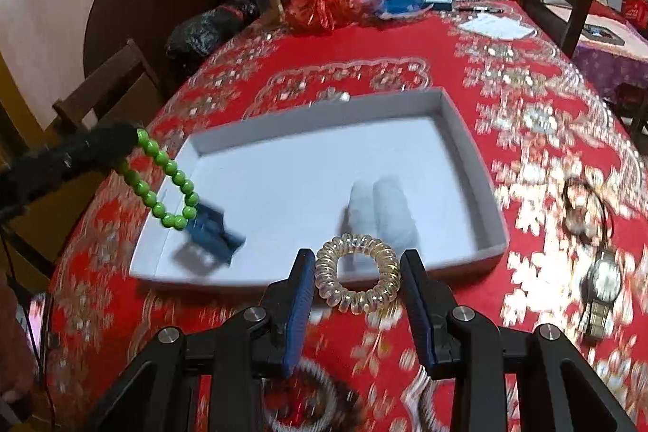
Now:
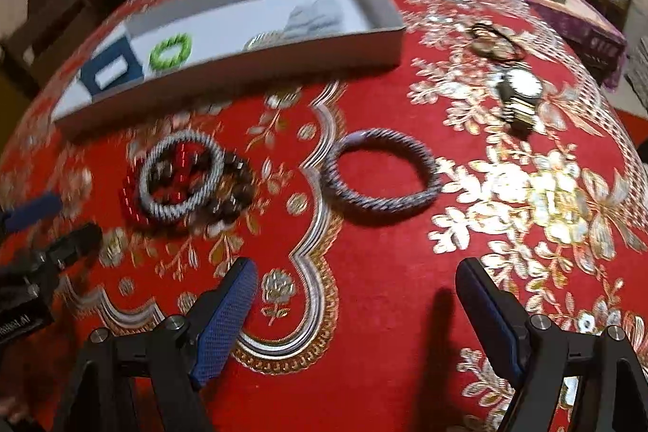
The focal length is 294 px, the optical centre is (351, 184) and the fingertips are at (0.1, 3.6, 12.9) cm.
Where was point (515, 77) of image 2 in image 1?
[600, 276]
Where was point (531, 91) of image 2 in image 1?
[611, 291]
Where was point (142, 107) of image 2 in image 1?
[235, 293]
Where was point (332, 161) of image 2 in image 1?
[429, 399]
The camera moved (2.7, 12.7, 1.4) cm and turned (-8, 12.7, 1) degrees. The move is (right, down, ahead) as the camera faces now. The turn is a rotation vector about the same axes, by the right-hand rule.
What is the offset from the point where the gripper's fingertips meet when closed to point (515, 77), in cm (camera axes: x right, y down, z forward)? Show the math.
Same point in image 1: (600, 276)
Lens distortion: too large to triangulate
Estimated depth ≈ 19.3 cm
Right of the camera ≈ 12.8 cm
Down from the camera ≈ -8.3 cm
Offset = (right, down, depth) - fingertips = (12.8, -8.3, 19.3) - (0.1, 3.6, 12.9) = (12.7, -11.9, 6.4) cm
Between the fingers? no
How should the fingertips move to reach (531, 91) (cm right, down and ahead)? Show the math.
Same point in image 1: (611, 291)
Lens distortion: too large to triangulate
Estimated depth ≈ 18.5 cm
Right of the camera ≈ 13.7 cm
Down from the camera ≈ -7.1 cm
Offset = (right, down, depth) - fingertips = (13.7, -7.1, 18.5) - (0.1, 3.6, 12.9) = (13.6, -10.7, 5.6) cm
Between the fingers? no
